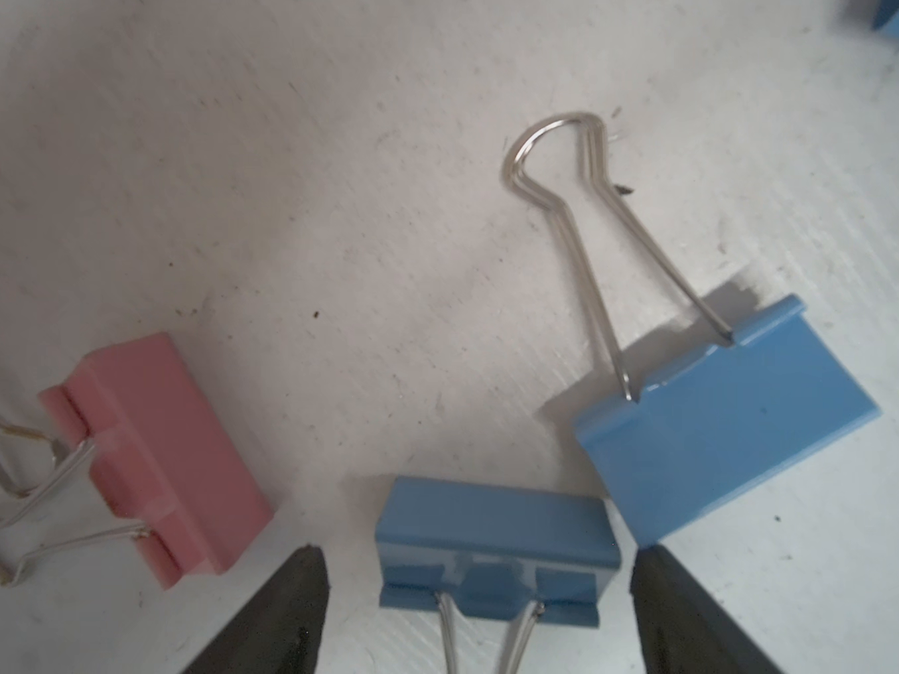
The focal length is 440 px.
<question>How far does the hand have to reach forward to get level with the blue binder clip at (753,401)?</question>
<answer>about 0.9 centimeters</answer>
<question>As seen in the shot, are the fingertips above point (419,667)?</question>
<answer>yes</answer>
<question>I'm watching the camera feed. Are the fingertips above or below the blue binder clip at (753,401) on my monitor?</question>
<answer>below</answer>
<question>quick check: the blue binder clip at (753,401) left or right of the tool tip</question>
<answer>right</answer>
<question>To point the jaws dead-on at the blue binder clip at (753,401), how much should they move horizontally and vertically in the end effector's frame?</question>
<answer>5.8 centimeters to the right, then 3.2 centimeters up</answer>
